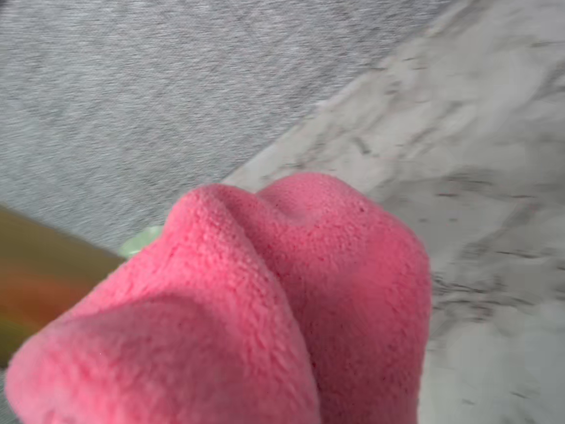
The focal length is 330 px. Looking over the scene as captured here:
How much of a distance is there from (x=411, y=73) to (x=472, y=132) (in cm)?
14.6

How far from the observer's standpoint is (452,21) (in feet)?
1.489

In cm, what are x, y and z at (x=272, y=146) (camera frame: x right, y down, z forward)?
(-2.2, -11.7, 61.5)

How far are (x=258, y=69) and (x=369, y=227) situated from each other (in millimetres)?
490

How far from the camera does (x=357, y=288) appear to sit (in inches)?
3.59

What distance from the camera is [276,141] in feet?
2.011

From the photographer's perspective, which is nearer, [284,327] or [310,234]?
[284,327]

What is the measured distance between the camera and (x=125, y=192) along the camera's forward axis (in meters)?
0.702

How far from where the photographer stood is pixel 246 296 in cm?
6.9

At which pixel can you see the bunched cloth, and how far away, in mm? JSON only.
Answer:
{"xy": [236, 319], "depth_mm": 67}

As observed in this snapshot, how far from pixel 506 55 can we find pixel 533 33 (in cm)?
3.0

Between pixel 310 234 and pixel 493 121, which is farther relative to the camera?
pixel 493 121

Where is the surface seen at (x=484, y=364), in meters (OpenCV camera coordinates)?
(0.144, 0.102, 0.251)

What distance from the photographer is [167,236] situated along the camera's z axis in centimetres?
8.3

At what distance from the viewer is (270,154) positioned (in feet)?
1.992

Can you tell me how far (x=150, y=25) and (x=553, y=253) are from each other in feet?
1.787

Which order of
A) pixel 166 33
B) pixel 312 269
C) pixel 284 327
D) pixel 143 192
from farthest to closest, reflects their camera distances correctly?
pixel 143 192
pixel 166 33
pixel 312 269
pixel 284 327

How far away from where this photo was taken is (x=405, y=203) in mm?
360
